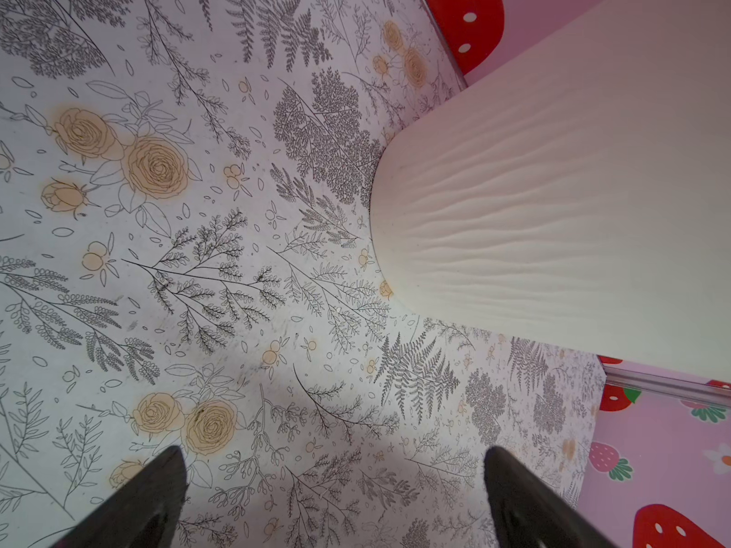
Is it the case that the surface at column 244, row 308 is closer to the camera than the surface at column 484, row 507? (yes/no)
yes

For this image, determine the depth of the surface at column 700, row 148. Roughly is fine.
about 14 cm

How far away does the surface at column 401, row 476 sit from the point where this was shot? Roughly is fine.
about 36 cm

